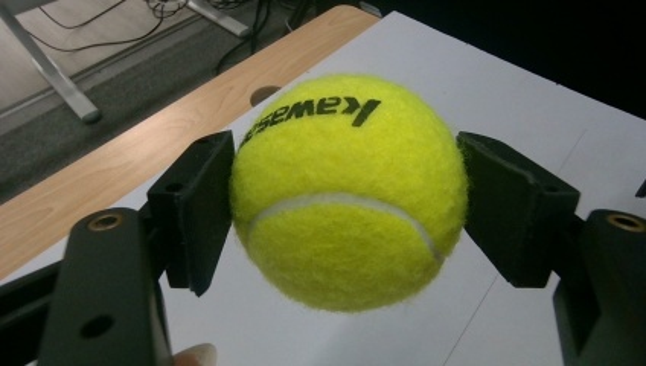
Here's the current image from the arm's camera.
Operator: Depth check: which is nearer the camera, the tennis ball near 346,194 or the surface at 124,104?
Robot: It's the tennis ball near 346,194.
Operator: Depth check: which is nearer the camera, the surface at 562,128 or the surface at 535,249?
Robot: It's the surface at 535,249.
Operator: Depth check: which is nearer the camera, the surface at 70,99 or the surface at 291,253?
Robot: It's the surface at 291,253.
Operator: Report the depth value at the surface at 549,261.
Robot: It's 3.1 in away.
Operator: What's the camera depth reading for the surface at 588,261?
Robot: I'd estimate 2.6 in.
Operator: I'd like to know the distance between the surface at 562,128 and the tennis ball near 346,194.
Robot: Estimated: 16.3 in.
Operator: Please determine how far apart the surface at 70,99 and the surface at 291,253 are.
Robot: roughly 63.4 in
